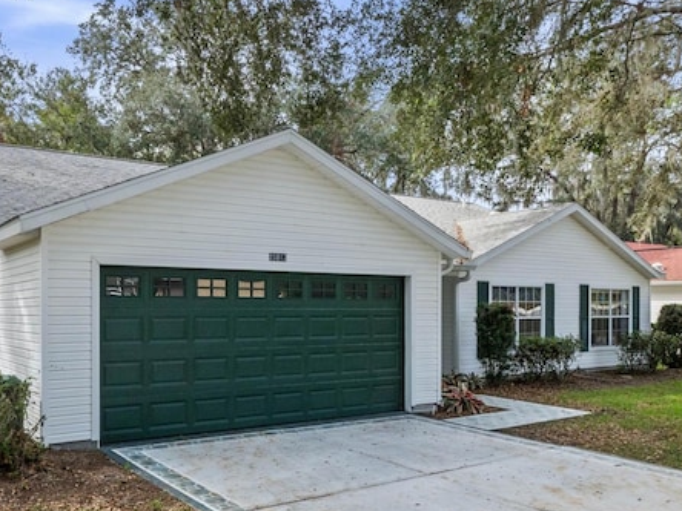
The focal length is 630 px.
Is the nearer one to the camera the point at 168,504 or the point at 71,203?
the point at 168,504

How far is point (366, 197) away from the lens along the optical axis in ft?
30.2

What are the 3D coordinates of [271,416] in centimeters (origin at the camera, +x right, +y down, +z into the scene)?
(-96, 220, 850)

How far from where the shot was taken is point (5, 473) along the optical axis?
571 cm

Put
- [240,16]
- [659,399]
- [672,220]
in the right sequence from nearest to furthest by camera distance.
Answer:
[240,16]
[659,399]
[672,220]

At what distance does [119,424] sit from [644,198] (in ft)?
35.9

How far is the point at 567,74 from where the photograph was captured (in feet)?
30.6

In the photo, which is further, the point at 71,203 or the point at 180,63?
the point at 180,63

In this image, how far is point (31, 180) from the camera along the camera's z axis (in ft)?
33.6

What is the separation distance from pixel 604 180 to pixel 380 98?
22.2ft

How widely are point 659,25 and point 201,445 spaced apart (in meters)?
8.50

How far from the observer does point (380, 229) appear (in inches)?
378

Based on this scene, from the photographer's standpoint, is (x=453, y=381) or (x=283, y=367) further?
(x=453, y=381)

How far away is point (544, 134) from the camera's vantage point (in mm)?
10603

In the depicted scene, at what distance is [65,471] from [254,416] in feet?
9.27

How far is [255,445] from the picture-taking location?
7441 millimetres

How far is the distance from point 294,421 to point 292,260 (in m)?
2.25

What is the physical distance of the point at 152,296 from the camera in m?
7.57

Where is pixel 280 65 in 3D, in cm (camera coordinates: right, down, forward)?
(-81, -251, 841)

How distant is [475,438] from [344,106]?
4907 mm

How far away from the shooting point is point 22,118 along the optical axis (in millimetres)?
19621

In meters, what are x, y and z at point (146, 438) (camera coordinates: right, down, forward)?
(-2.37, 2.23, 7.45)

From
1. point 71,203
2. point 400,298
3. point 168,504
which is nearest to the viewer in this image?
point 168,504
